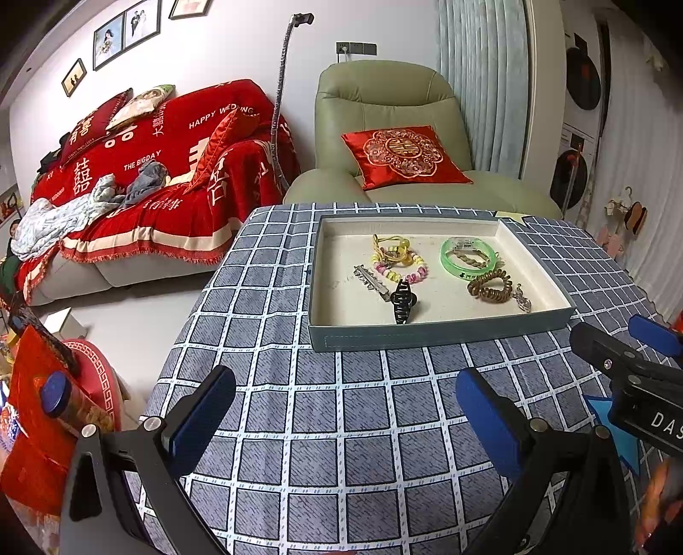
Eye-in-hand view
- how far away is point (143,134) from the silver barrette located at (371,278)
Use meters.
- 1.705 meters
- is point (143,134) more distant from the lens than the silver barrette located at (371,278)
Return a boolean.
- true
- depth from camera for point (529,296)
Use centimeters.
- 27.0 centimeters
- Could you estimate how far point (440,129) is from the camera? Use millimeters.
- 1042 millimeters
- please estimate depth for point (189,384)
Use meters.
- 0.199 meters
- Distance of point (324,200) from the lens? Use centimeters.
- 66.1 centimeters
